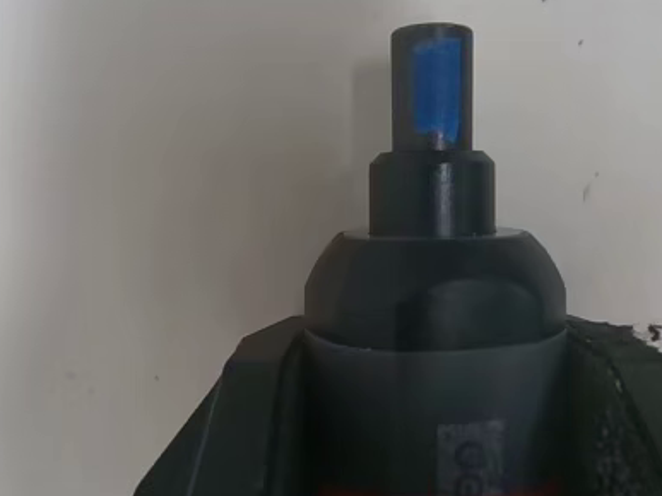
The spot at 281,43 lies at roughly 101 millimeters from the camera.
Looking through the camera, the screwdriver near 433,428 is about 75 millimeters away.
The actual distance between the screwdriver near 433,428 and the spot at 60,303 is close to 64 millimeters.
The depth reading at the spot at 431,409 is 75 millimeters.
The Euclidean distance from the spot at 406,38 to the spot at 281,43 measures 21 millimeters.
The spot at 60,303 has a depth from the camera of 108 millimeters.
